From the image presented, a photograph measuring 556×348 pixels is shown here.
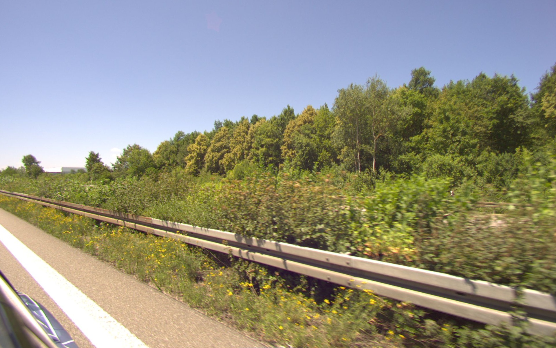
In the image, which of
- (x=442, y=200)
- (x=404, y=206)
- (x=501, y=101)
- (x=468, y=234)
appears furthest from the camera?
(x=501, y=101)

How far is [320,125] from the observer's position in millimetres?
41460

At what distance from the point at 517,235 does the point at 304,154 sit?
40171 millimetres

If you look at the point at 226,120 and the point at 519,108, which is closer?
the point at 519,108

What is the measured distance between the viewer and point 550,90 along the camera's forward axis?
96.2ft

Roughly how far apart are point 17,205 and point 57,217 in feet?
24.7

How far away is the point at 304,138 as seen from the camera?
42787 millimetres

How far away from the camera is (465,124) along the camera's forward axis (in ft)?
80.4

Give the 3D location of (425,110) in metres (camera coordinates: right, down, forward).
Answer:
(17.60, -6.96, 33.43)

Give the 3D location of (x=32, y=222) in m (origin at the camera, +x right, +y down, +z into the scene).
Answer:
(-8.03, 1.61, 9.63)

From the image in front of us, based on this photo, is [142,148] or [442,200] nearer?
[442,200]

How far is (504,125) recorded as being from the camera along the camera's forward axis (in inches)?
1298

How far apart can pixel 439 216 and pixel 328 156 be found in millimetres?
37519

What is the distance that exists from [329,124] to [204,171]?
95.1ft

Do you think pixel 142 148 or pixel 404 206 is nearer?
pixel 404 206

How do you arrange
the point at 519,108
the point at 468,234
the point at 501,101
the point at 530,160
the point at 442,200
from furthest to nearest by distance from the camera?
the point at 519,108
the point at 501,101
the point at 530,160
the point at 442,200
the point at 468,234

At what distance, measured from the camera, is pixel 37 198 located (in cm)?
1159

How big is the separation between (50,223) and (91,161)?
3113 inches

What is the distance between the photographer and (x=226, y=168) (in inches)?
2115

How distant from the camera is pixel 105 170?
71.6m

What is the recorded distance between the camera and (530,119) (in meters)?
35.6

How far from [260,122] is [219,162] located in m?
11.3

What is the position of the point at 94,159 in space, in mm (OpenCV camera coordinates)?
(-46698, -3405, 75442)
